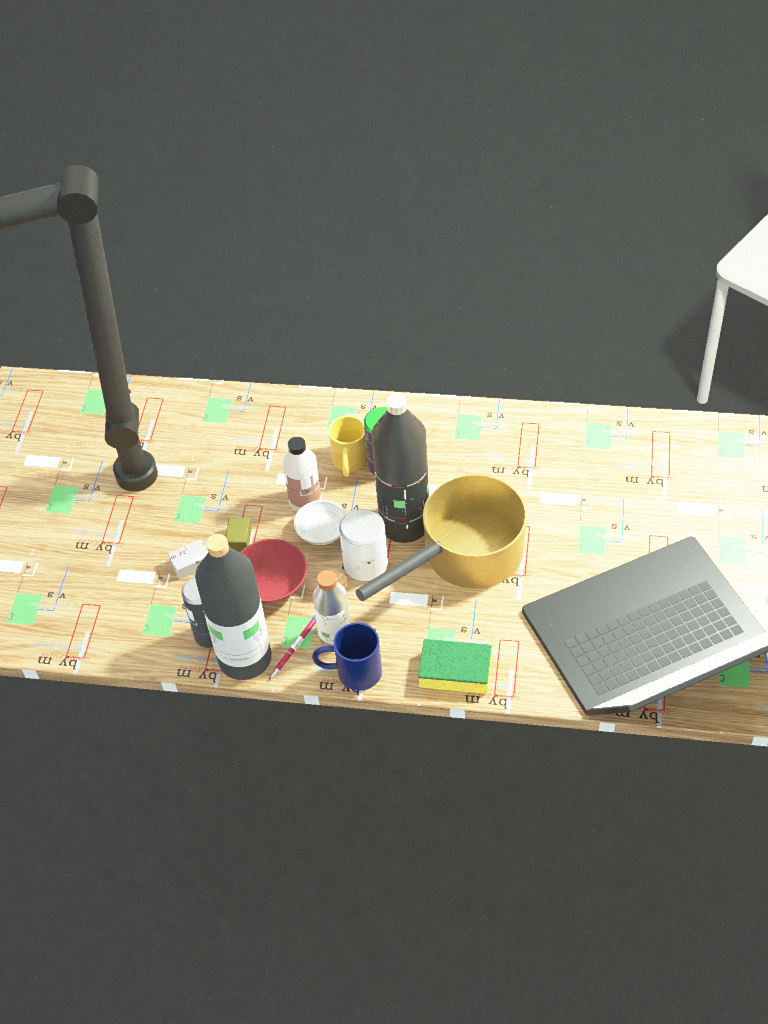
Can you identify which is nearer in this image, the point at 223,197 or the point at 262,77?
the point at 223,197

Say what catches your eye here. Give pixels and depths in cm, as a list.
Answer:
- bottle (330, 607): 224.2 cm
- bowl (276, 568): 243.1 cm

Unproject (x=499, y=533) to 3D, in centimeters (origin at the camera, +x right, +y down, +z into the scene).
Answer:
(19.6, 3.7, 245.2)

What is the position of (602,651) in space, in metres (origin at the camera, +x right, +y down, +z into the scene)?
(0.346, 0.221, 2.288)

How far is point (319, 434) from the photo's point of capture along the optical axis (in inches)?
102.93

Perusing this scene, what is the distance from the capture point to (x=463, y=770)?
3174 millimetres

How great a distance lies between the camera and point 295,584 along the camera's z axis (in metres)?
2.400

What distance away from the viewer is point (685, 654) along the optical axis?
2276mm

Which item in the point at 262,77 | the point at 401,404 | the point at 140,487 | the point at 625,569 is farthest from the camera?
the point at 262,77

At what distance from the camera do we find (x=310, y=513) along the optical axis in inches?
97.96

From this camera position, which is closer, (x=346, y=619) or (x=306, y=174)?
(x=346, y=619)

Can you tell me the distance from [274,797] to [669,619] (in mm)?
1182

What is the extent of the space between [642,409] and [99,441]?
38.90 inches

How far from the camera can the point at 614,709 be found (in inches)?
82.36

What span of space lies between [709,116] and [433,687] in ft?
9.386

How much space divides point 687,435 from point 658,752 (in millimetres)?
904

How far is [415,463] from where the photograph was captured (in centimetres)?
230.0

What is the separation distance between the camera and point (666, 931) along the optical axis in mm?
2929
